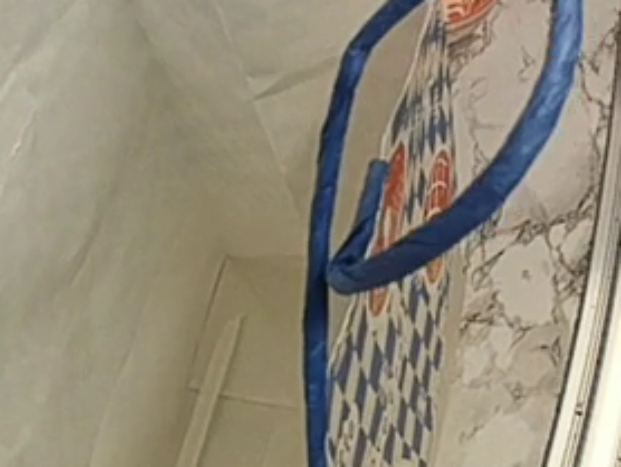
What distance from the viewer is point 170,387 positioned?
1.372 ft

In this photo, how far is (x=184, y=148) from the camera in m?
0.360

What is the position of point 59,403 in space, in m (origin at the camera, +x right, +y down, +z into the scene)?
(-0.105, 0.073, 0.303)

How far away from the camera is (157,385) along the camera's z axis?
0.402m

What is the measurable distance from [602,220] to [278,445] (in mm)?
242

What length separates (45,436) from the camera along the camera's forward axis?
0.291 meters

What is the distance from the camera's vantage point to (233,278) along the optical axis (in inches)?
18.59

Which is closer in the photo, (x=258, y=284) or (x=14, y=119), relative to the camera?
(x=14, y=119)

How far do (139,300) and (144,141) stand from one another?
0.275ft

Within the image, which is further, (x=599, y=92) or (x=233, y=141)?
(x=599, y=92)

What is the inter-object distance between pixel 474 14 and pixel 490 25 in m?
0.019

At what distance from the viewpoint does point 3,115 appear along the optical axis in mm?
236

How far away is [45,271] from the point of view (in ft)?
0.913

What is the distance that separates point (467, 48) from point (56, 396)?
1.274ft

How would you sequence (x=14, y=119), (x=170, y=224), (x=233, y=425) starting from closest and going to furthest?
(x=14, y=119) < (x=170, y=224) < (x=233, y=425)

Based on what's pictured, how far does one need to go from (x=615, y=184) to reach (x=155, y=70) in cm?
31.2

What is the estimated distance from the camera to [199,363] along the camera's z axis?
447 mm

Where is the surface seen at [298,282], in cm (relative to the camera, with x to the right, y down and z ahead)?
(-0.8, 3.0, 46.4)

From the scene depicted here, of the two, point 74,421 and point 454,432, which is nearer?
point 74,421

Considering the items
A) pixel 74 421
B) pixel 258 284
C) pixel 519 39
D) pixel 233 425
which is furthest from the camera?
pixel 519 39

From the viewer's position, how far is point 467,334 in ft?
1.413

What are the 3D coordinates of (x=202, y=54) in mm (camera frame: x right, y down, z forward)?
(-42, -70, 287)

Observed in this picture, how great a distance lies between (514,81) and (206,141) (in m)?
0.266
